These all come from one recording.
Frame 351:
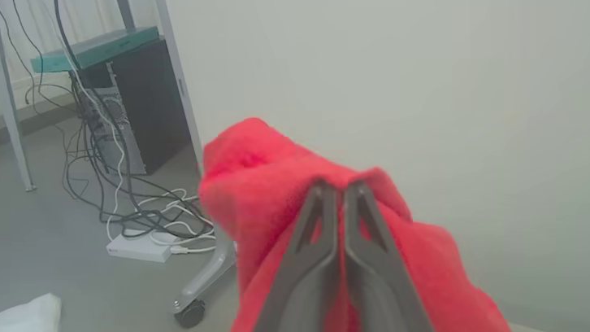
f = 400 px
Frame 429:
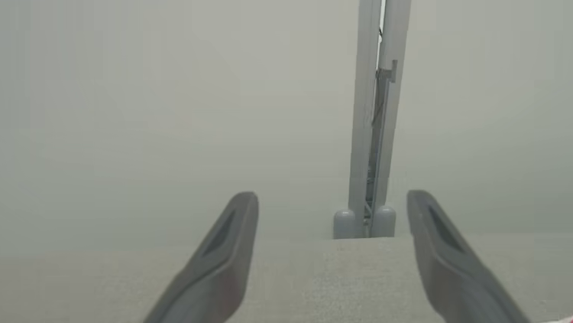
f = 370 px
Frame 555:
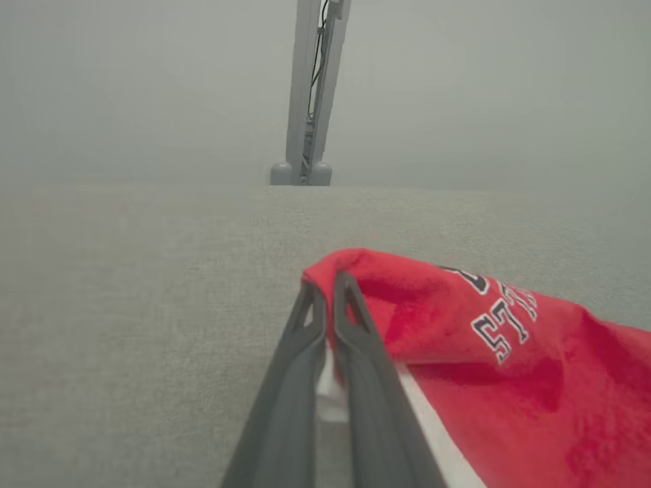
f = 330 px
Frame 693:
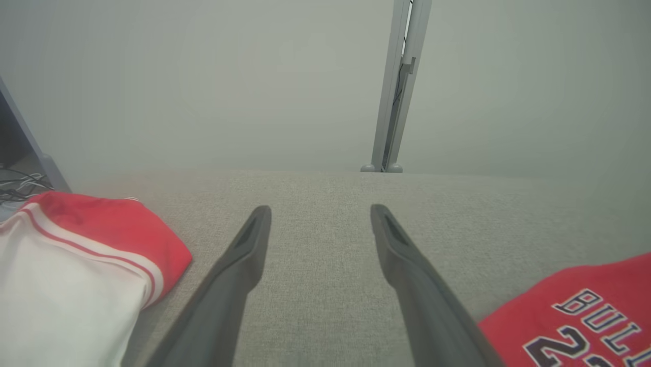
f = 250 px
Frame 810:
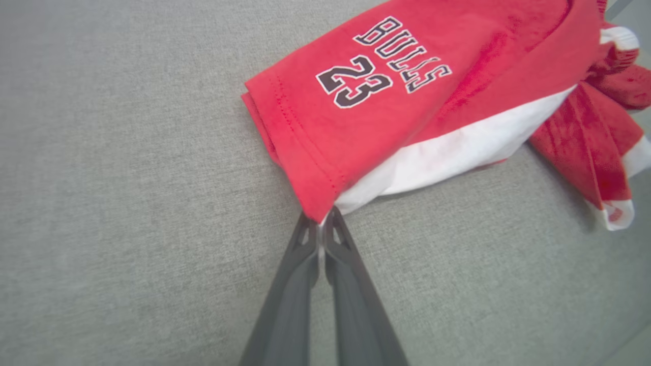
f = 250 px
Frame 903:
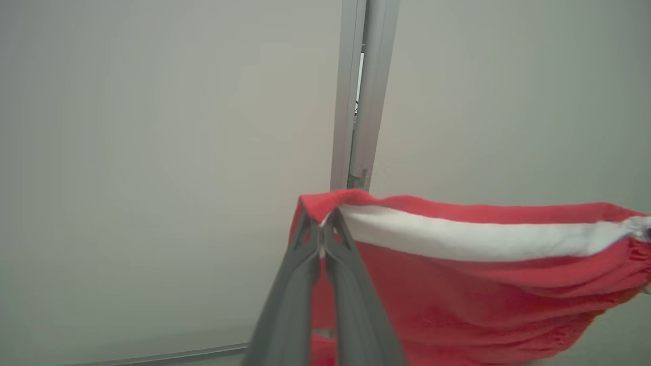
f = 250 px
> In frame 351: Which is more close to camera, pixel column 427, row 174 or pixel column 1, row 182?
pixel column 427, row 174
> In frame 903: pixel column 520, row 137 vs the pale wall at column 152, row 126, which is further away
pixel column 520, row 137
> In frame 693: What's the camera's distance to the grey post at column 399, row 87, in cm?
57.5
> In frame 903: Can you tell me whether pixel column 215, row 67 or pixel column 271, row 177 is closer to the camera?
pixel column 215, row 67
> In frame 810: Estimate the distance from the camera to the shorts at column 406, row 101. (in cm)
12.5
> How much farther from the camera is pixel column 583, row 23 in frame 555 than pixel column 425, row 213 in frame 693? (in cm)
23.3
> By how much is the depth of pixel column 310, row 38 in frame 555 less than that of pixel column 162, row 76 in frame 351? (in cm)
118.7
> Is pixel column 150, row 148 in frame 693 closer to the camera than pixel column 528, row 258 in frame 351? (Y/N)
N
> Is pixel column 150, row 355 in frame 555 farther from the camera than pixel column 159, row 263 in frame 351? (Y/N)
N
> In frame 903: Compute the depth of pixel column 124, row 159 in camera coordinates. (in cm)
31.9
